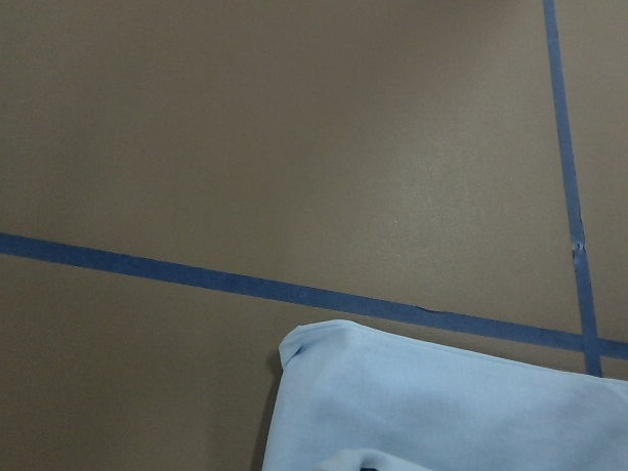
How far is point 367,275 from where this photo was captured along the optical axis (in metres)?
0.258

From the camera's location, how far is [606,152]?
32.7 centimetres

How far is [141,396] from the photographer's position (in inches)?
8.49

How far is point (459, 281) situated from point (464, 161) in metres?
0.081

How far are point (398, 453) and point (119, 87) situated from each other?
0.808 ft

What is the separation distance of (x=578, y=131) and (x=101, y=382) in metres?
0.332

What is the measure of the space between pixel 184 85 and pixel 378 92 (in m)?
0.121

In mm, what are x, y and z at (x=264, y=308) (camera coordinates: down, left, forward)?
(37, 25, 240)

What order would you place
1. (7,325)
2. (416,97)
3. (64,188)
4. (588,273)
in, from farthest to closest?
(416,97) → (588,273) → (64,188) → (7,325)

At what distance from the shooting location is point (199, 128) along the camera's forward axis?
0.903 feet

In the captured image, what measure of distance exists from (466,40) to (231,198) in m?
0.212

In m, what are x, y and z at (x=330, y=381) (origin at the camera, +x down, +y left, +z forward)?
(0.068, -0.008, 0.221)

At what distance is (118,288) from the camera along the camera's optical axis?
0.232 meters

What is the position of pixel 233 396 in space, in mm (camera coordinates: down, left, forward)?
(75, 38, 222)

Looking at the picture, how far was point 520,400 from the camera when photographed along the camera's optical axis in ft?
0.775

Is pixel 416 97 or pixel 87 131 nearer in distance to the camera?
pixel 87 131

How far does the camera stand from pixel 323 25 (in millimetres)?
324

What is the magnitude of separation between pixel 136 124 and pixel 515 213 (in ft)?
0.754

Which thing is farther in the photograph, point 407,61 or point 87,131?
point 407,61

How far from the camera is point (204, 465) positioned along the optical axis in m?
0.210

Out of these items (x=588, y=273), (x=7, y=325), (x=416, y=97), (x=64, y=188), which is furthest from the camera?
(x=416, y=97)

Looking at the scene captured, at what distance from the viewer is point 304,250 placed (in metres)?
0.257

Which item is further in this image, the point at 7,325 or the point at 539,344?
the point at 539,344
